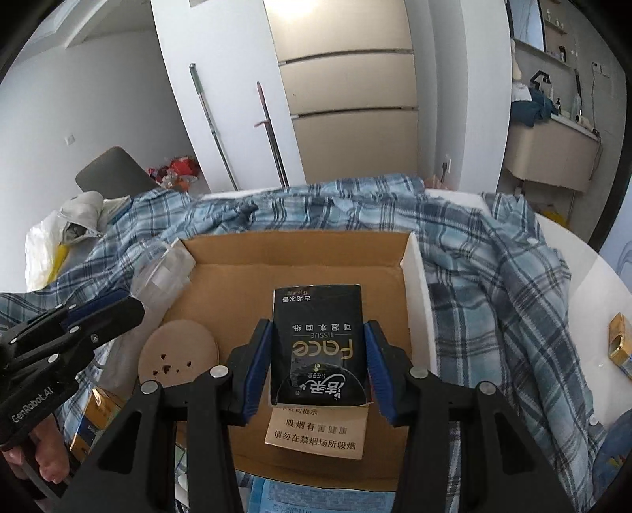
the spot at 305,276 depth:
22.3 centimetres
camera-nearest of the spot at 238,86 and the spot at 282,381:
the spot at 282,381
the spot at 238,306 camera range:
21.1 centimetres
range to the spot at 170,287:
22.3 centimetres
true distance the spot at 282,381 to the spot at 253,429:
7.4 centimetres
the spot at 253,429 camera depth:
13.4 centimetres
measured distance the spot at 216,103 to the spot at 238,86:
20.2 centimetres
